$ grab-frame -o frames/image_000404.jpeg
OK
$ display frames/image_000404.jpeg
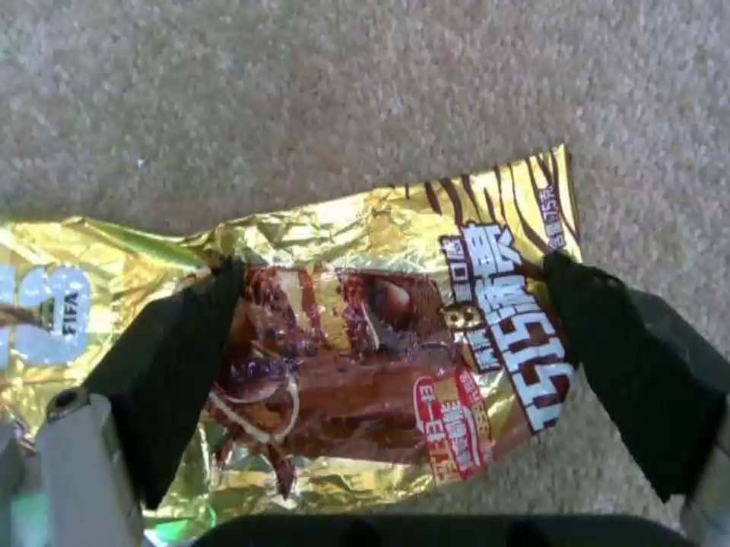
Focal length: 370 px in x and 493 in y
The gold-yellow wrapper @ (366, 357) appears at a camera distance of 4.3 inches.
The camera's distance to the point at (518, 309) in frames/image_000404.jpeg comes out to 4.6 inches.
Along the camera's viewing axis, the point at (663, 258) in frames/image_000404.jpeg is 4.8 inches out.
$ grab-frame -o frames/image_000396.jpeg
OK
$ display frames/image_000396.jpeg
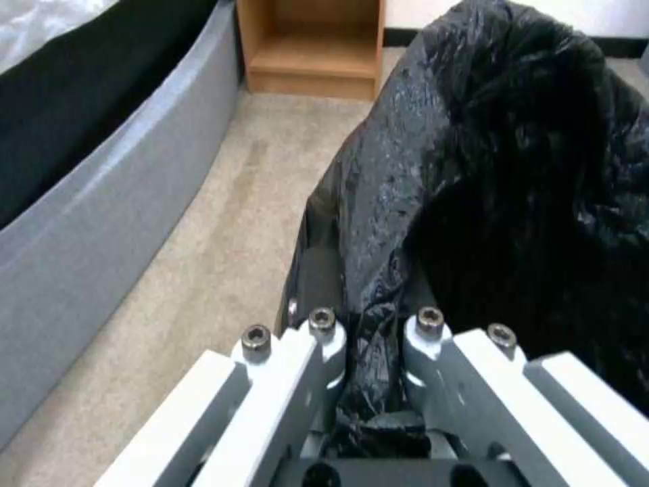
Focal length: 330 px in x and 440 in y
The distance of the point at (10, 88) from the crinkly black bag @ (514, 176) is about 22.0 inches.
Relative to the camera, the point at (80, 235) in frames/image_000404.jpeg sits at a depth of 4.3 inches.
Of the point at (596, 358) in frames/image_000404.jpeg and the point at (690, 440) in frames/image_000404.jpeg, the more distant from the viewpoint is the point at (596, 358) in frames/image_000404.jpeg.
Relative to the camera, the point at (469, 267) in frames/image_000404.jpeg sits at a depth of 4.6 inches.
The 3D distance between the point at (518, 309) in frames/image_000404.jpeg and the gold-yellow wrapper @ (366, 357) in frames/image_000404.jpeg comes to 1.9 inches.
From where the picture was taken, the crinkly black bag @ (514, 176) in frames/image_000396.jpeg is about 6.0 inches away.
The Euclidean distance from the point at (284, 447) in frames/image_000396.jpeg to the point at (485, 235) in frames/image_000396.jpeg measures 5.4 inches.
